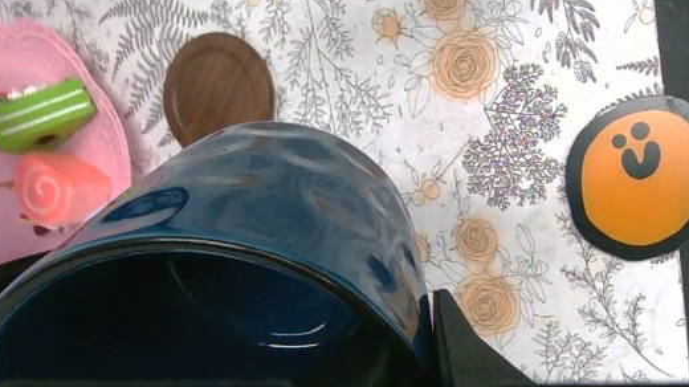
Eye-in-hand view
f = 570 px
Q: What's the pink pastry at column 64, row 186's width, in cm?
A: 6.7
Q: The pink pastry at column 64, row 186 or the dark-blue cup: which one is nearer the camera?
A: dark-blue cup
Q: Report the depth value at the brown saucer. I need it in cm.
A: 39.0
